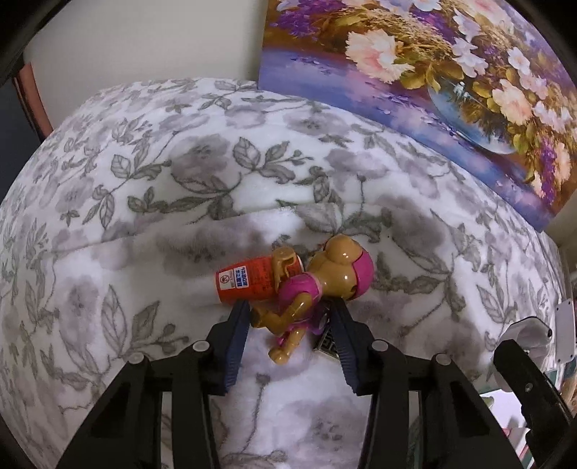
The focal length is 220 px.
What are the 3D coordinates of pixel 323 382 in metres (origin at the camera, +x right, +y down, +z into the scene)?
(0.022, 0.084, 0.118)

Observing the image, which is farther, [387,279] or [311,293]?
[387,279]

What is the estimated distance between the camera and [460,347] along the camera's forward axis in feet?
0.423

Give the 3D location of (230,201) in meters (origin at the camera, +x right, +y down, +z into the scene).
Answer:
(-0.045, -0.036, 0.169)

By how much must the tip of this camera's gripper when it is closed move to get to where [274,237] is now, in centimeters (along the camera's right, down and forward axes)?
(-0.9, -4.2, 2.8)

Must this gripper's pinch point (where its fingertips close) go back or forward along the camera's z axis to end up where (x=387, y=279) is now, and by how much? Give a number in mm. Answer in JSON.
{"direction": "forward", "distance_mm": 21}

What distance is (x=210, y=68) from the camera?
0.913 ft

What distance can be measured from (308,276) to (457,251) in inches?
6.30

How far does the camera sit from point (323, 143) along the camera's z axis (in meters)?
0.212

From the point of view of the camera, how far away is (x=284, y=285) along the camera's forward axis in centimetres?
11.1

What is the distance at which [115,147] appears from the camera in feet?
0.638

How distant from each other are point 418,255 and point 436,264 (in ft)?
0.070

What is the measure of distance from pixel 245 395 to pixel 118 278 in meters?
0.124

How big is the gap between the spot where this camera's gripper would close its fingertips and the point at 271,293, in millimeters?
19

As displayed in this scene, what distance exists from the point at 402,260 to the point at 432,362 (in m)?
0.110

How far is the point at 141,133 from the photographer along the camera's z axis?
207 mm

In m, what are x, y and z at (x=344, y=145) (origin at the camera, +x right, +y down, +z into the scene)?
(0.061, -0.110, 0.214)

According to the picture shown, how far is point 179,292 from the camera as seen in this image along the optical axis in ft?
0.443

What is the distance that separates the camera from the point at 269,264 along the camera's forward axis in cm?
12.1

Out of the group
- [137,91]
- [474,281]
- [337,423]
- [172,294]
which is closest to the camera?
[337,423]

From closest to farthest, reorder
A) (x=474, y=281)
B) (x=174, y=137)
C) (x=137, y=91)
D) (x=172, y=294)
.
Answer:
(x=172, y=294), (x=474, y=281), (x=174, y=137), (x=137, y=91)

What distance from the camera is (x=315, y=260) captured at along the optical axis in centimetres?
12.3

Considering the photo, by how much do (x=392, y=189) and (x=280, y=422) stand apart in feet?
0.699

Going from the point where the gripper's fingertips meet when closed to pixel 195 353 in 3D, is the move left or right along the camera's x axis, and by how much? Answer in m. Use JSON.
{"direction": "left", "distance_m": 0.033}

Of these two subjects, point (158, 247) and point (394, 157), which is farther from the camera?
point (394, 157)

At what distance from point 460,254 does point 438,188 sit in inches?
3.24

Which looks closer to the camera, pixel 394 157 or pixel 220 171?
pixel 220 171
